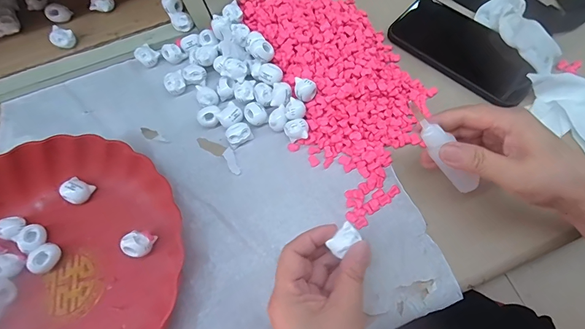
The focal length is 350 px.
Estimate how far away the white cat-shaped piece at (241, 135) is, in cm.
36.0
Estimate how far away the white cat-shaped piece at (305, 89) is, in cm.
35.0
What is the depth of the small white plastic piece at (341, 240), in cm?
27.1
